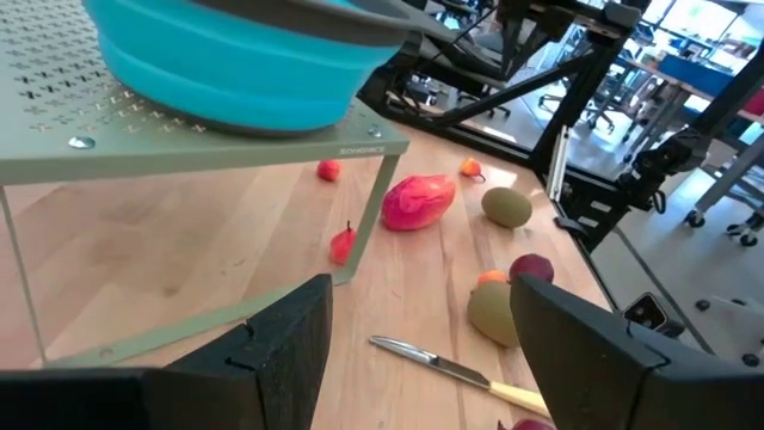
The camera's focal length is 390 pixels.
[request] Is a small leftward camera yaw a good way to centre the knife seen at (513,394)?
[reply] No.
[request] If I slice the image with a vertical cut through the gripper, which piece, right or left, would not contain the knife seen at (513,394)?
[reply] Left.
